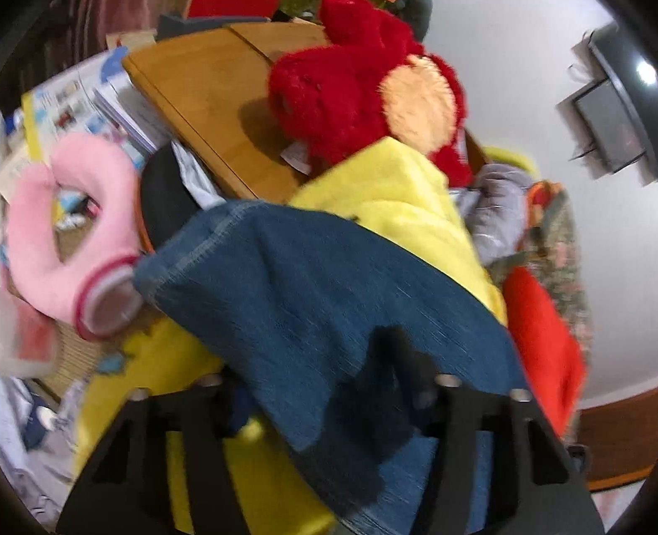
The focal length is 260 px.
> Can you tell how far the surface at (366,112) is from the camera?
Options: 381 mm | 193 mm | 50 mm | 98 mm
193 mm
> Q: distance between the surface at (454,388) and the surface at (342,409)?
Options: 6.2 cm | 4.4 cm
4.4 cm
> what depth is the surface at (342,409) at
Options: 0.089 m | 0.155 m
0.089 m
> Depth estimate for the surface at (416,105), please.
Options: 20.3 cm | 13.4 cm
20.3 cm
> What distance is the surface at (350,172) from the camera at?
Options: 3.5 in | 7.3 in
7.3 in
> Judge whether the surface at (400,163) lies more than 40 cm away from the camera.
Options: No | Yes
No
